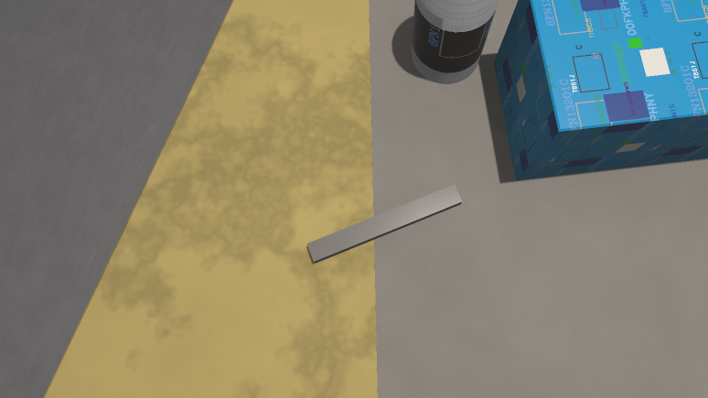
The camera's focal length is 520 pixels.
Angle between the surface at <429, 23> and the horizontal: 89°
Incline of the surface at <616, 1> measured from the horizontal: 0°
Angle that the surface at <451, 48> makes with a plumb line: 0°
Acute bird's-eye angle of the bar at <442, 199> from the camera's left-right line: 21°
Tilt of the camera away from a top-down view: 14°
